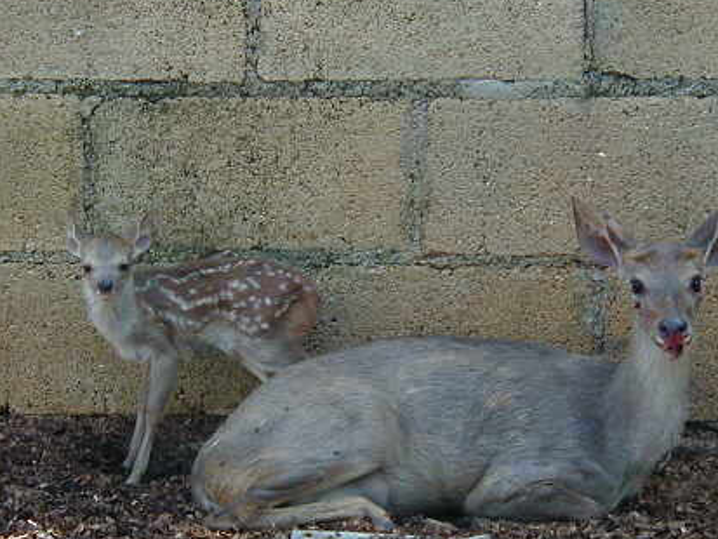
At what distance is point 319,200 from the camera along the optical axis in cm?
598

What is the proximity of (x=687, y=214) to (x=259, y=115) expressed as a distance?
5.79 feet

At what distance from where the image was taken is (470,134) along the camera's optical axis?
19.3 feet

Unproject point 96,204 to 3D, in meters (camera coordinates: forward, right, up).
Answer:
(6.06, -1.08, 0.27)

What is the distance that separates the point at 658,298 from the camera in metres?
5.01

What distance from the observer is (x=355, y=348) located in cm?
550

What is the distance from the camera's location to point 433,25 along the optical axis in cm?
588

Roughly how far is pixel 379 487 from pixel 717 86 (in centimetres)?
212

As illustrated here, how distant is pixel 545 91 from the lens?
5858mm

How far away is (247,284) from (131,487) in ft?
2.93

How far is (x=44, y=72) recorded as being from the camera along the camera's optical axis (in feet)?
19.8

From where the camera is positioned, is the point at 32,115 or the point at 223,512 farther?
the point at 32,115

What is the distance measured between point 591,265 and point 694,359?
0.56m

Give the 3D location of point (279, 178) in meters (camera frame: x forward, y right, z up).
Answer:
(5.97, -0.33, 0.37)

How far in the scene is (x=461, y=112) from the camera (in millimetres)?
5887

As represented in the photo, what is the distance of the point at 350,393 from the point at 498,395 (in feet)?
1.77

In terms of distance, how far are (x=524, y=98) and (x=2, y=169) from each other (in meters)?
2.16

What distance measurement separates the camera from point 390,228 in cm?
595

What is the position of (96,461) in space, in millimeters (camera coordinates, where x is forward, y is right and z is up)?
(5841, -1047, -766)
